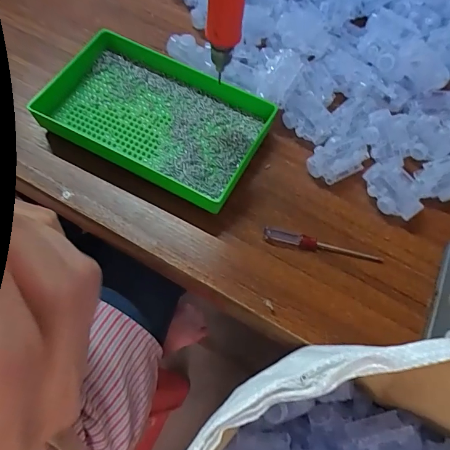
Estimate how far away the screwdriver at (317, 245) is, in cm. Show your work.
Edges: (263, 233), (383, 260)
Real span parallel to the image plane ≈ 13.0 cm
Span in the image = √((383 - 263)² + (260 - 233)²) = 123 px
Focal length ≈ 390 px
Distance = focal length · real span / span in the image = 390 · 13.0 / 123 = 41.2 cm
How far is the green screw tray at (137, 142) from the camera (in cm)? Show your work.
Edges: (63, 67), (250, 161)
Real span parallel to the image plane ≈ 25.0 cm
Span in the image = √((250 - 63)² + (161 - 67)²) = 209 px
Distance = focal length · real span / span in the image = 390 · 25.0 / 209 = 46.7 cm
